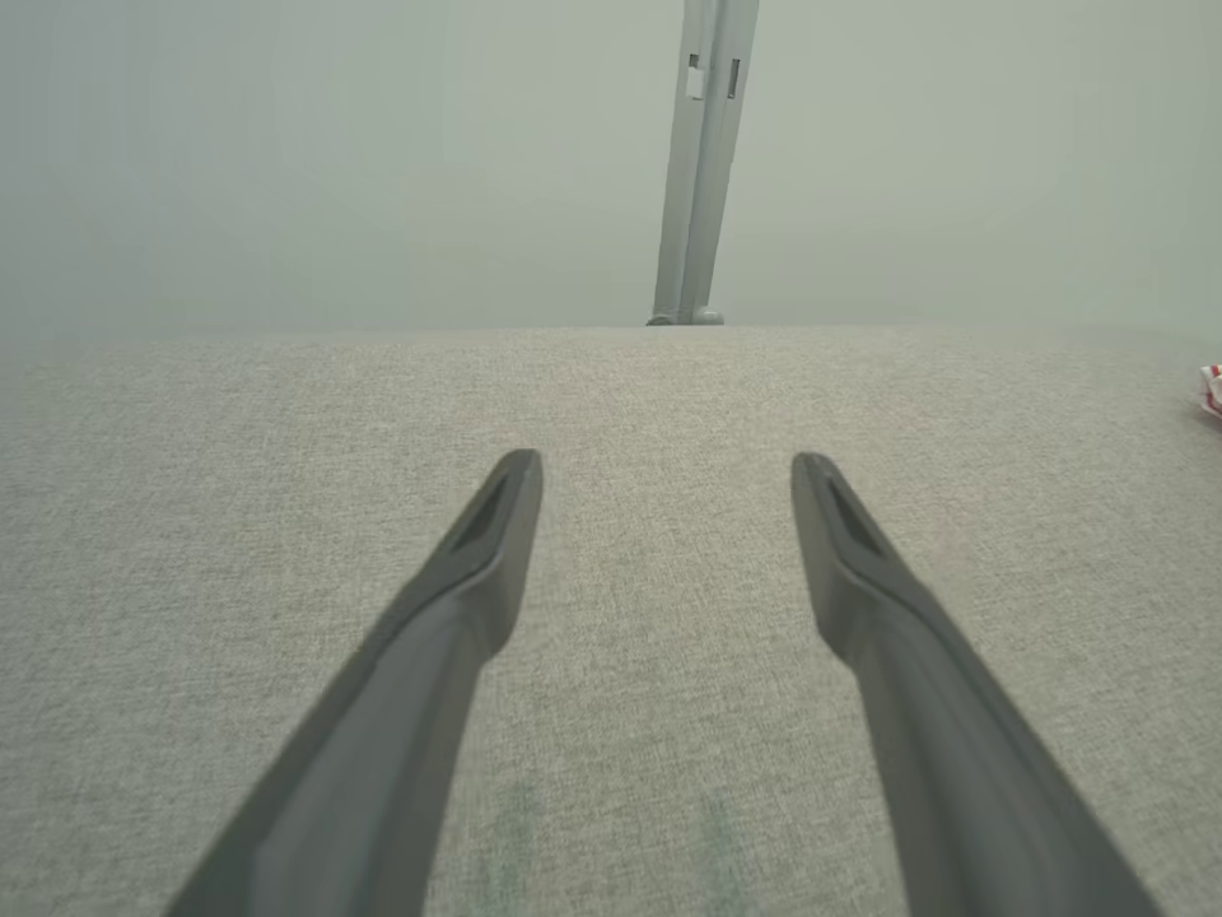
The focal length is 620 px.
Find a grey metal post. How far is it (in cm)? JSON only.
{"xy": [705, 154], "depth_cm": 63.8}
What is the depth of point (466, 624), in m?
0.074
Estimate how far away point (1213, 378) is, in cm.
34.8
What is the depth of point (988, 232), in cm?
78.0
